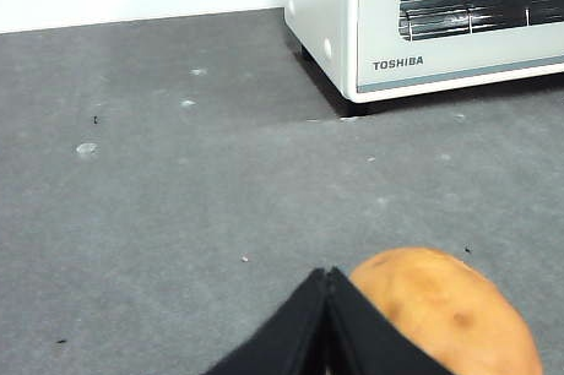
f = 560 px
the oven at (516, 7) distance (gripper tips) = 38.7cm
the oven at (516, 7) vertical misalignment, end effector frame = 4.0cm up
